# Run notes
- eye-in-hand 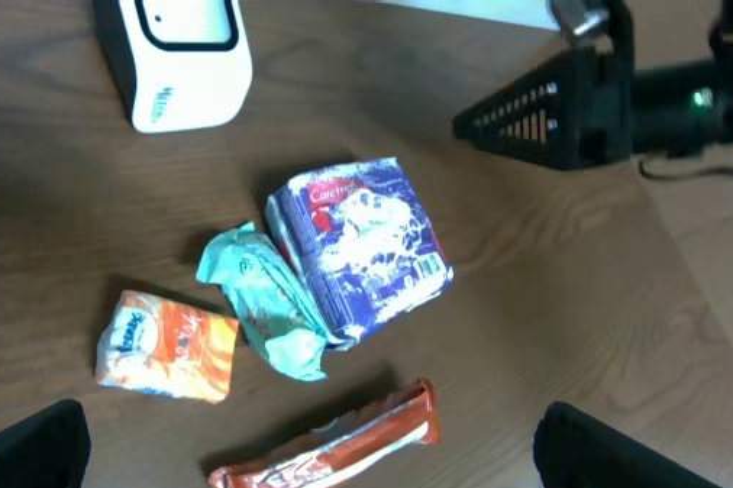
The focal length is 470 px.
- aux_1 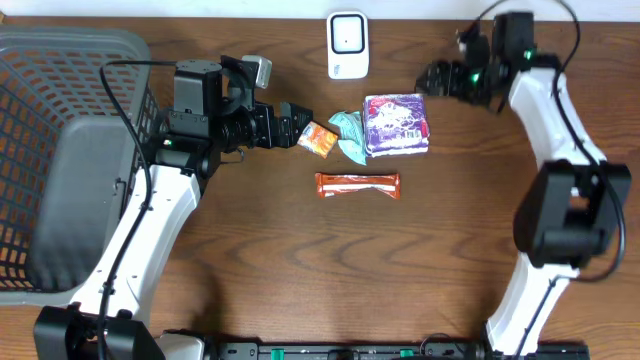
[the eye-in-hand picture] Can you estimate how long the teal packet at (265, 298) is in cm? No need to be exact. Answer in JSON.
{"value_cm": 11}
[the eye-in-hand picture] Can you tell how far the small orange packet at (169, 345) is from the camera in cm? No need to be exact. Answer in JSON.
{"value_cm": 27}
